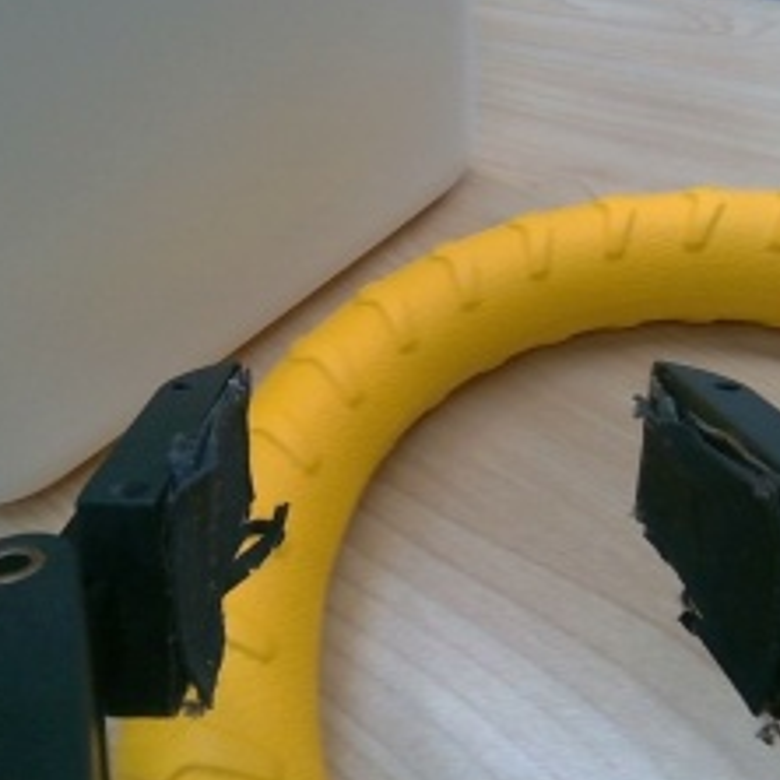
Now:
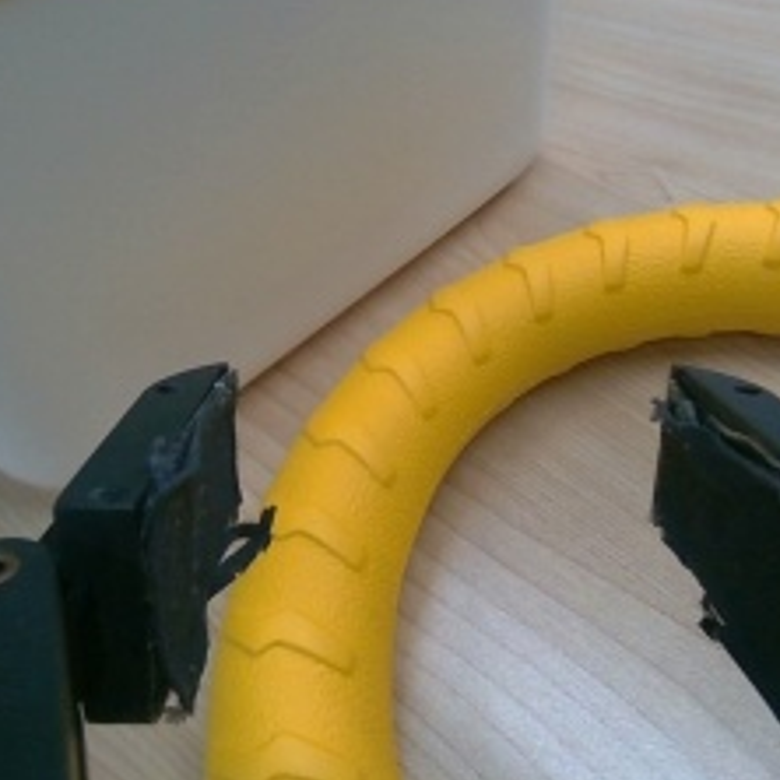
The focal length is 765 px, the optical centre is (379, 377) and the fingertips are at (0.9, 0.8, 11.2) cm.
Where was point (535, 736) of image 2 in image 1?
[474, 727]
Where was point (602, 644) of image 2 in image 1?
[541, 631]
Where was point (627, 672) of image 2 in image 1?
[567, 657]
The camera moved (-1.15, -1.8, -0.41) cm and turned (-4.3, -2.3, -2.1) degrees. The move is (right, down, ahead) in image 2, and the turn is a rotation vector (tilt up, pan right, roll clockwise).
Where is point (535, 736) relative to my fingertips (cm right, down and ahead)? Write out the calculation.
In image 1: (474, 727)
Lens distortion: small
With the camera's turn undone = (474, 727) rotated by (4.3, 2.3, 2.1) degrees = (490, 665)
Disparity in y = 665 − 736 = -71 px
Pixels from centre = 665 − 377 = 288 px
Depth = (focal length × move down − pixels from centre × move ahead) / disparity = (765 × (-1.8) − 288 × (-0.41)) / (-71) = (-1377 − (-118.08)) / (-71) = -1258.92 / (-71) = 17.7 cm
Right of the camera = (x − centre x) × depth / focal length = (535 − 379) × 17.7 / 765 = 3.6 cm
Down from the camera = (y − centre y) × depth / focal length = (736 − 377) × 17.7 / 765 = 8.3 cm
Offset = (right, down, depth) − fingertips = (3.6, 8.3, 17.7) − (0.9, 0.8, 11.2) = (2.7, 7.5, 6.5) cm
Between the fingers? no
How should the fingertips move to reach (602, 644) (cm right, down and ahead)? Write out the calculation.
In image 1: (541, 631)
Lens distortion: small
With the camera's turn undone = (541, 631) rotated by (4.3, 2.3, 2.1) degrees = (561, 577)
Disparity in y = 577 − 644 = -67 px
Pixels from centre = 577 − 377 = 200 px
Depth = (focal length × move down − pixels from centre × move ahead) / disparity = (765 × (-1.8) − 200 × (-0.41)) / (-67) = (-1377 − (-82)) / (-67) = -1295 / (-67) = 19.3 cm
Right of the camera = (x − centre x) × depth / focal length = (602 − 379) × 19.3 / 765 = 5.6 cm
Down from the camera = (y − centre y) × depth / focal length = (644 − 377) × 19.3 / 765 = 6.7 cm
Offset = (right, down, depth) − fingertips = (5.6, 6.7, 19.3) − (0.9, 0.8, 11.2) = (4.7, 5.9, 8.1) cm
Between the fingers? no
